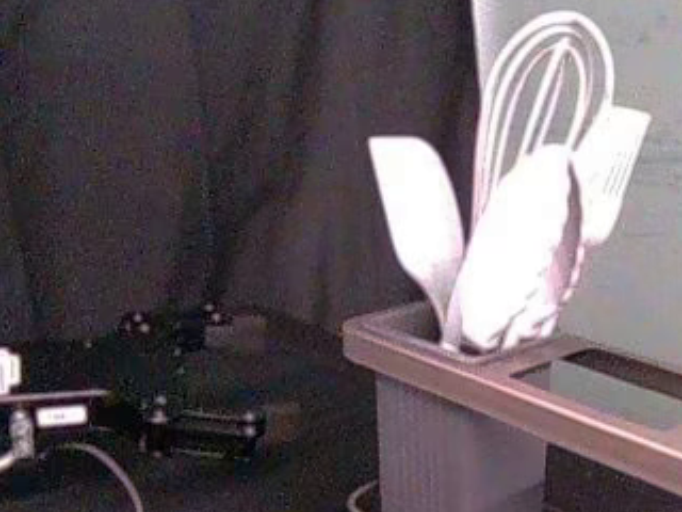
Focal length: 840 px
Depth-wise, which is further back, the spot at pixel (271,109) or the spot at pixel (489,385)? The spot at pixel (271,109) is more distant.
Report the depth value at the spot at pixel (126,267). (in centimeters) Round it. 91 cm.
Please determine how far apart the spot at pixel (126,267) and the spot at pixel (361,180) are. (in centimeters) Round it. Roughly 28 cm.
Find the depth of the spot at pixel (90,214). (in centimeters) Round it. The depth is 88 cm.
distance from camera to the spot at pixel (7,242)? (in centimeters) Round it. Estimated at 84 cm.
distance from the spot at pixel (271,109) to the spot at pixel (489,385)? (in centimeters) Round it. Just about 71 cm.
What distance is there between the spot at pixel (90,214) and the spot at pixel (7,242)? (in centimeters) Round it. Somewhere around 8 cm.
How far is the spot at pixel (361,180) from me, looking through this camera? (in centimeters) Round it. About 99 cm.
